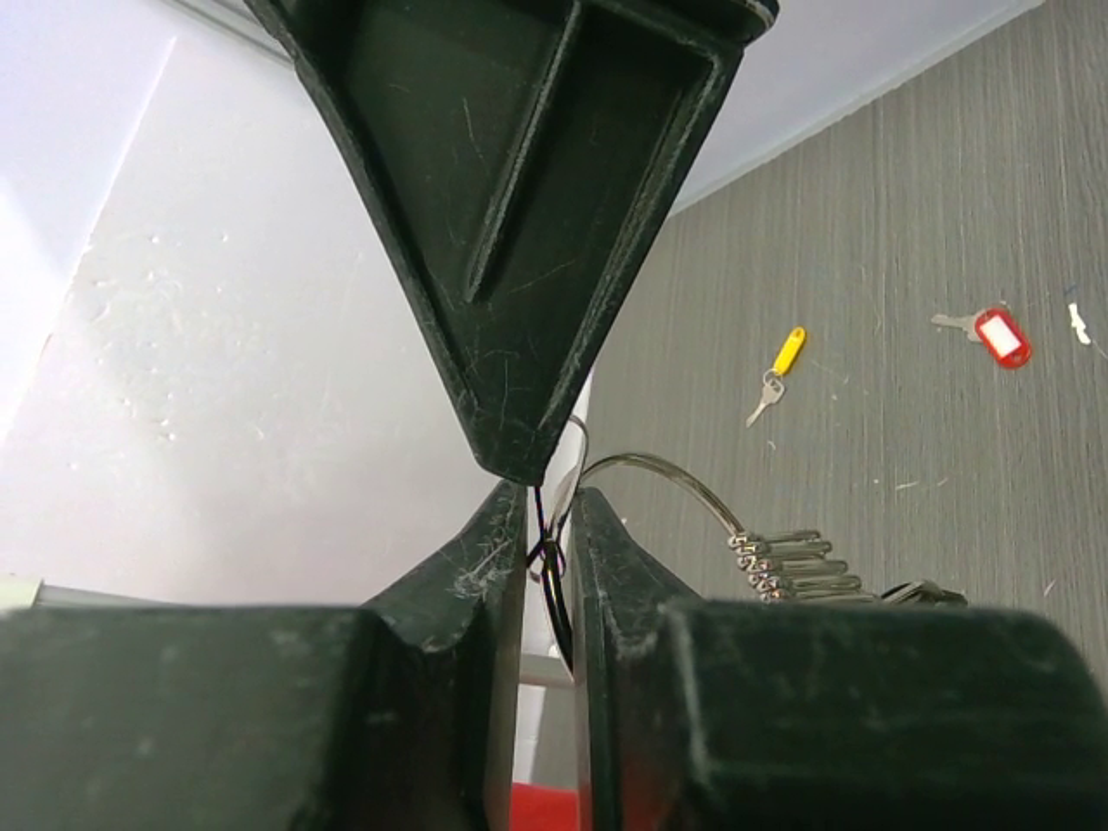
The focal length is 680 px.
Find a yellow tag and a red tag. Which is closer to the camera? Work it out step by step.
Yellow tag: at (798, 336), depth ≈ 61.9 cm
Red tag: at (998, 329), depth ≈ 46.7 cm
Comparison: 46.7 < 61.9
Closer to the camera: red tag
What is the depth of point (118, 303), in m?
0.636
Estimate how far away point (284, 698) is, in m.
0.033
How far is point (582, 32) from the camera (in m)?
0.097
